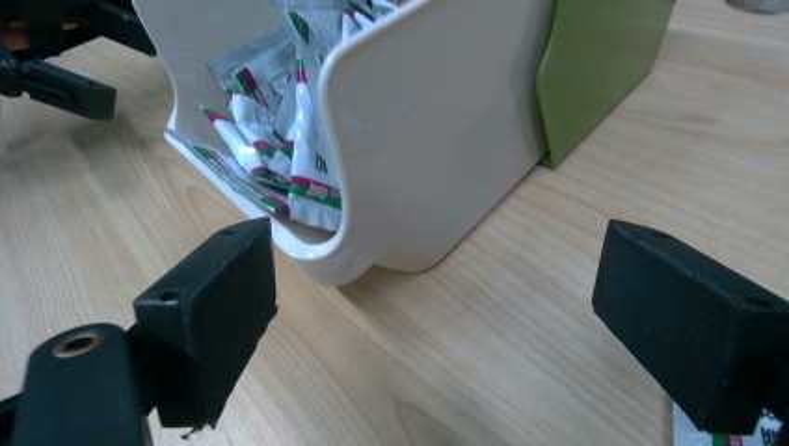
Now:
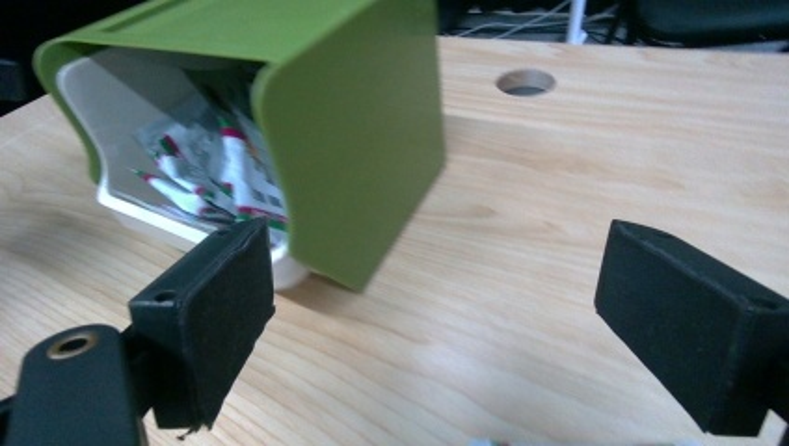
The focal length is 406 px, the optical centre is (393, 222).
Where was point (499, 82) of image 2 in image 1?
[729, 0]
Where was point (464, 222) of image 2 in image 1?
[674, 125]
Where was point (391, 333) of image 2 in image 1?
[586, 206]
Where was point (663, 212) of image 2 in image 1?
out of view
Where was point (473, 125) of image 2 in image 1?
[692, 38]
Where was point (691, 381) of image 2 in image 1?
on the gripper
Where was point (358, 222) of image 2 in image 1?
[585, 83]
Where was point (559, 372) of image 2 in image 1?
[786, 275]
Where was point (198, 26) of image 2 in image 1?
out of view
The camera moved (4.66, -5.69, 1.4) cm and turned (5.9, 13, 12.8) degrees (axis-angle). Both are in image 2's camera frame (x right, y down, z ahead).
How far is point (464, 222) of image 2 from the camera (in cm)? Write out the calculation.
Same point in image 1: (674, 125)
Lens distortion: small
Corrected for the turn = (674, 125) rotated by (-5.9, -13, -12.8) degrees = (531, 134)
Shift in y = 134 - 222 = -88 px
Pixels from centre = 134 - 222 = -88 px
Depth = (focal length × move down - pixels from centre × move ahead) / shift = (406 × (-5.69) - (-88) × 1.4) / (-88) = (-2310.14 - (-123.2)) / (-88) = -2186.94 / (-88) = 24.9 cm
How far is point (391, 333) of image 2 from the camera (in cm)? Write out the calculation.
Same point in image 1: (586, 206)
Lens distortion: small
Corrected for the turn = (586, 206) rotated by (-5.9, -13, -12.8) degrees = (480, 218)
Shift in y = 218 - 333 = -115 px
Pixels from centre = 218 - 222 = -4 px
Depth = (focal length × move down - pixels from centre × move ahead) / shift = (406 × (-5.69) - (-4) × 1.4) / (-115) = (-2310.14 - (-5.6)) / (-115) = -2304.54 / (-115) = 20.0 cm
